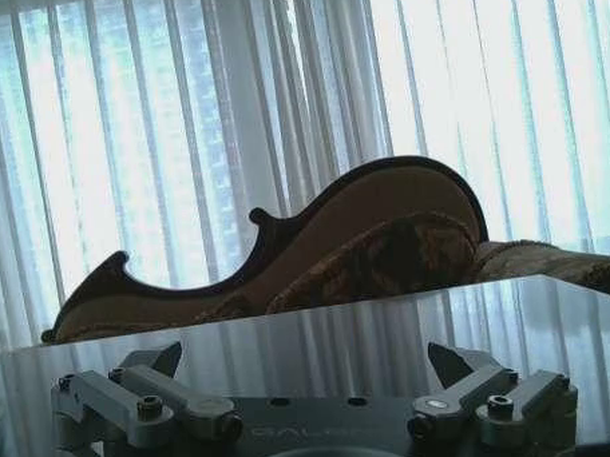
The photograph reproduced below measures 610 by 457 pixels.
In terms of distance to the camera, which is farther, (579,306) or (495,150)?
(495,150)

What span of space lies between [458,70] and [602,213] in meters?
0.96

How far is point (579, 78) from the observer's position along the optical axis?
8.216ft

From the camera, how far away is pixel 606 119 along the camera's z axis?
250.2 centimetres

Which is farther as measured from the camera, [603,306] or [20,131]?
[20,131]

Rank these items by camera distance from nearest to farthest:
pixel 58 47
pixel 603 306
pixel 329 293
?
pixel 603 306, pixel 329 293, pixel 58 47

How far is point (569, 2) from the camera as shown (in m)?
2.50

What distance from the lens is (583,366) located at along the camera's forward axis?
0.37 meters

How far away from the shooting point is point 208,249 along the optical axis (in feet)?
8.27

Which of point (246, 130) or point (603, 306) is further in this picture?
point (246, 130)

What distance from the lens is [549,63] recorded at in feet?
8.22

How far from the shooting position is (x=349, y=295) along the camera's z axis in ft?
5.39

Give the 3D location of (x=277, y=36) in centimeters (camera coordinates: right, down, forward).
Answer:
(-13.3, -92.2, 250.7)

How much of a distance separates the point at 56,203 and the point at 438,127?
188.8 centimetres

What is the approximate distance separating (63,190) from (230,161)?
83.9 centimetres

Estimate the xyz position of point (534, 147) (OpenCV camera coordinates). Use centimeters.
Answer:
(107.7, -38.2, 250.7)

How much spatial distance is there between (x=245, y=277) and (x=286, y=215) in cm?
66.2

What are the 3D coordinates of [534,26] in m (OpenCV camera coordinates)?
(1.077, -0.955, 2.504)

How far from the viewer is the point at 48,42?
8.190 ft

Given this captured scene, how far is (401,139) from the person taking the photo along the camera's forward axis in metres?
2.53

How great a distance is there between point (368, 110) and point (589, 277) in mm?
1658

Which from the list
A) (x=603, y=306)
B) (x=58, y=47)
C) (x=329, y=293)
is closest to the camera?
(x=603, y=306)

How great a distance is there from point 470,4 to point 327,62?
0.72 meters
